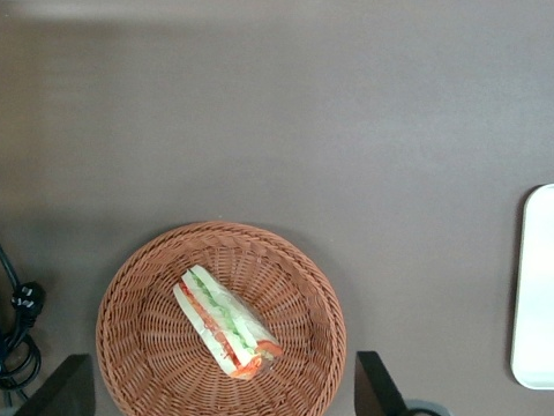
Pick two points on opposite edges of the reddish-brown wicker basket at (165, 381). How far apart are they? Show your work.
Physical size ≈ 28.7 cm
Edges: (97, 340), (344, 340)
Size in pixels = 344 − 97 = 247 px
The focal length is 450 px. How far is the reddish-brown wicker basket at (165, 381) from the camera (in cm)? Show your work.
Distance = focal length × physical size / size in pixels = 450 × 28.7 / 247 = 52.3 cm
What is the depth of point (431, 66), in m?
0.533
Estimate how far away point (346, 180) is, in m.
0.549
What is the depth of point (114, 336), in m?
0.530
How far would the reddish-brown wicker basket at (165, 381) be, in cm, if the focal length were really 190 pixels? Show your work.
Distance = focal length × physical size / size in pixels = 190 × 28.7 / 247 = 22.1 cm
